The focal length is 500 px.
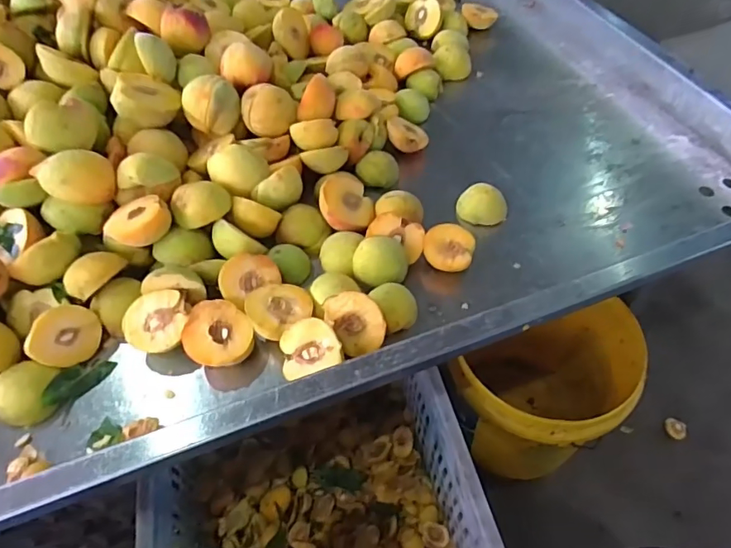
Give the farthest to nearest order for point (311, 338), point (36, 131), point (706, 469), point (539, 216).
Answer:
1. point (706, 469)
2. point (539, 216)
3. point (36, 131)
4. point (311, 338)

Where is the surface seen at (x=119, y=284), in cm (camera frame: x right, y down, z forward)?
(-25.0, 1.3, 53.2)

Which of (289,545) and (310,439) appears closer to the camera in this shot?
(289,545)

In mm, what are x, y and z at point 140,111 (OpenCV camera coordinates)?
(-255, -183, 605)

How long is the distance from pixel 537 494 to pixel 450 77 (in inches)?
27.05

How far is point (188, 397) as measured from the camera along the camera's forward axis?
0.490m

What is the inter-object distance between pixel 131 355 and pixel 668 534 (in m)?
0.798

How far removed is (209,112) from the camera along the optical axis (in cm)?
61.7

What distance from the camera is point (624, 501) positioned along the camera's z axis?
79.1 centimetres

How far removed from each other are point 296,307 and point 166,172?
0.719 ft

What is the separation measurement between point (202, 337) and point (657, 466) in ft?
2.497

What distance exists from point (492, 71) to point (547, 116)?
0.462 feet

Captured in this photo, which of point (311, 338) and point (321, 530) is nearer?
point (311, 338)

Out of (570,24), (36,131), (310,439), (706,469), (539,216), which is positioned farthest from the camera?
(570,24)

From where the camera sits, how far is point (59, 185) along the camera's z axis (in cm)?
53.3

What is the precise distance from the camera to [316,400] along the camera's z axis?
1.379 feet

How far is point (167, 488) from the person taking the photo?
582 mm

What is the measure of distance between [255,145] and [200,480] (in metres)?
0.463

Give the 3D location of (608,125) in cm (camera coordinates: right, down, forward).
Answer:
(36.4, -22.0, 74.5)

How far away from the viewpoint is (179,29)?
681mm

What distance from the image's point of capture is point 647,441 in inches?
32.10

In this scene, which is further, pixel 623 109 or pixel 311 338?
pixel 623 109

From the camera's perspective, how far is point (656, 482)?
77.9cm
